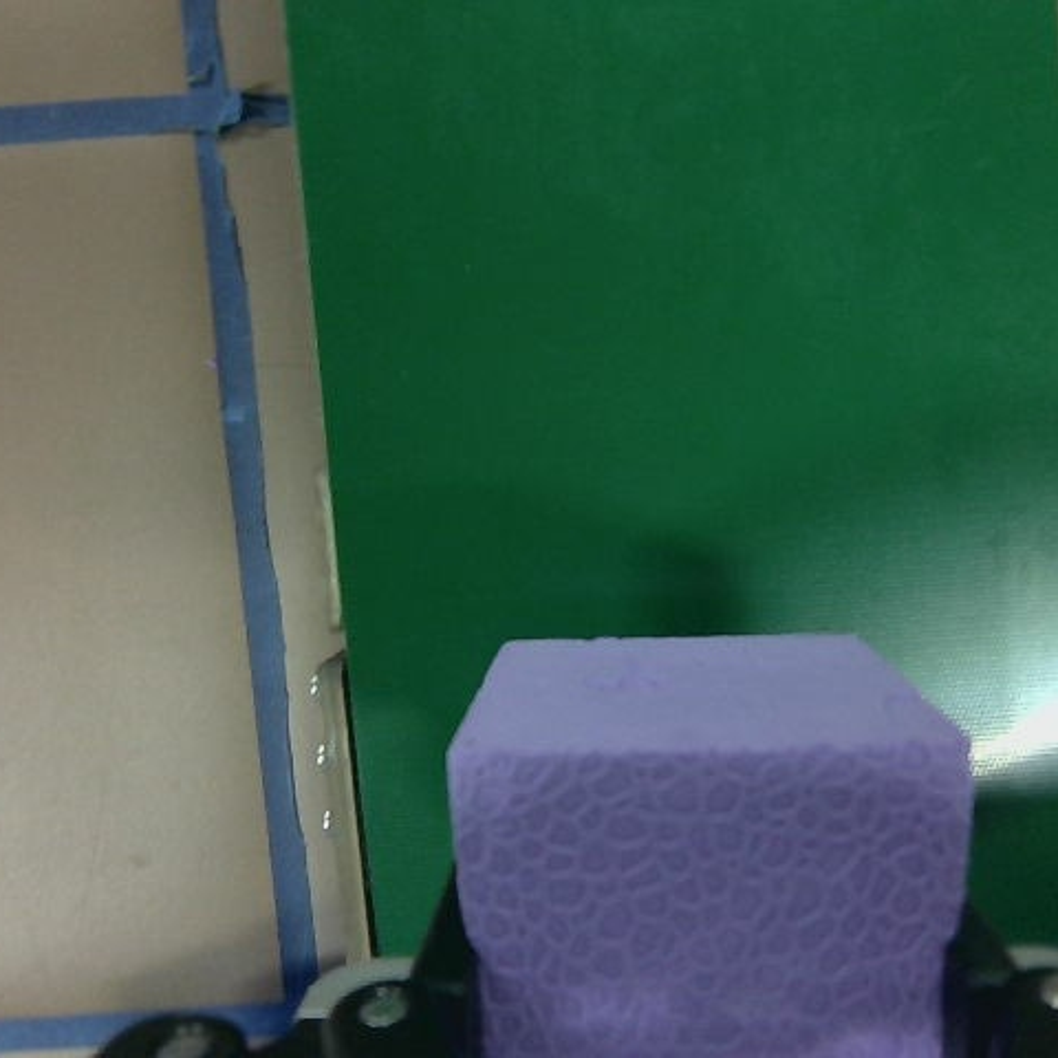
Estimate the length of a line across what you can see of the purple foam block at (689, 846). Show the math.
Real span ~ 6.2 cm
Endpoints: (455, 846), (968, 846)
Span in pixels = 968 - 455 = 513 px
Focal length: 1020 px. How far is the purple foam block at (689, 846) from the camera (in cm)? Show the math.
Depth = focal length * real span / span in pixels = 1020 * 6.2 / 513 = 12.3 cm
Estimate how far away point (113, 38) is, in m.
0.265
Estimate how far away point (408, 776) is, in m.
0.203
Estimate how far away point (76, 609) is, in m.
0.277
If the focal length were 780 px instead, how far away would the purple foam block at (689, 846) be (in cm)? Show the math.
Depth = focal length * real span / span in pixels = 780 * 6.2 / 513 = 9.4 cm
